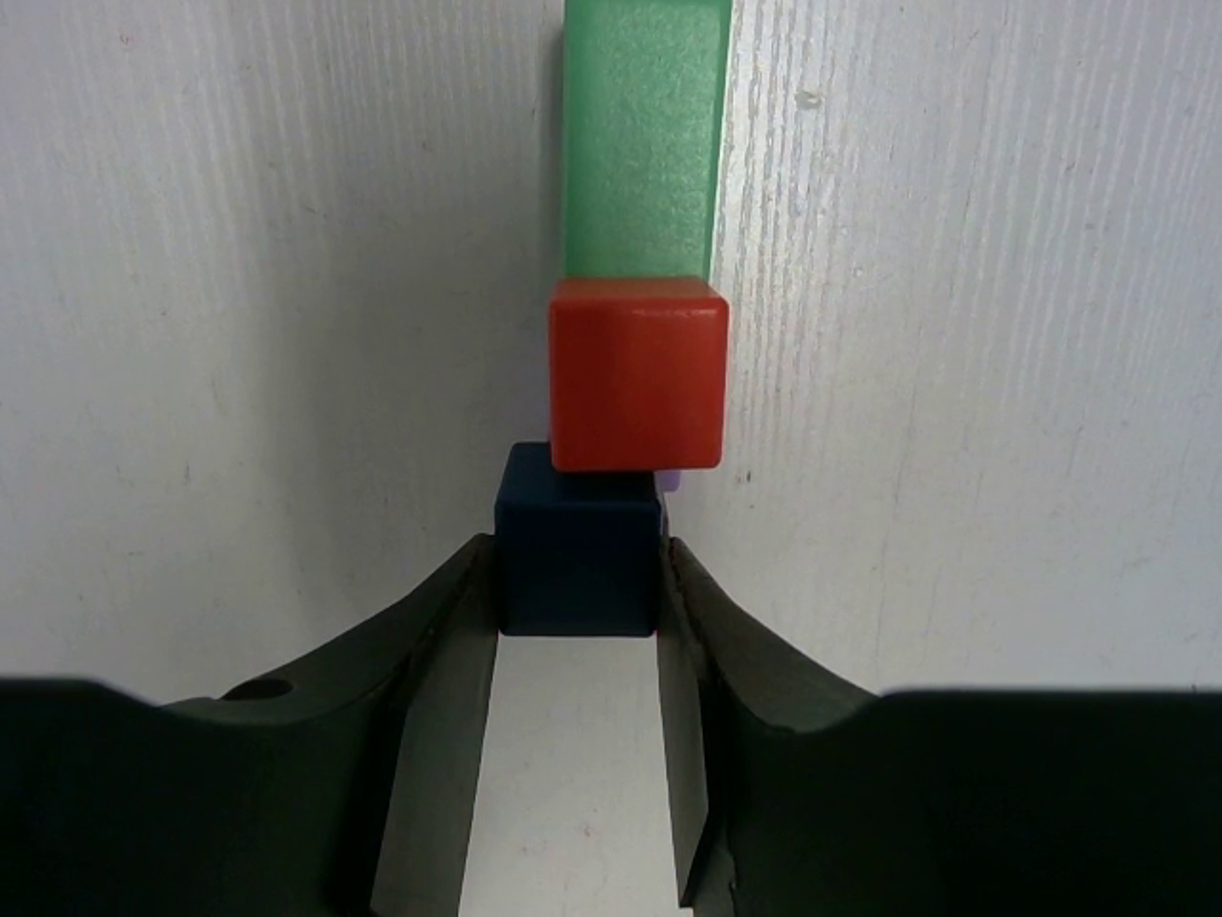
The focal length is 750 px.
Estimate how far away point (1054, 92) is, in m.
0.164
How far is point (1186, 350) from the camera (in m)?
0.186
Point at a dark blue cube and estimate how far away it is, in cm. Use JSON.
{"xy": [579, 535], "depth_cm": 13.5}
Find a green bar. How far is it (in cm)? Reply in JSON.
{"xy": [642, 58], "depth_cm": 13.5}
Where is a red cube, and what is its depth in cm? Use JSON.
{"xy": [638, 344], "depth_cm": 12.4}
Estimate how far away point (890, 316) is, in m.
0.181
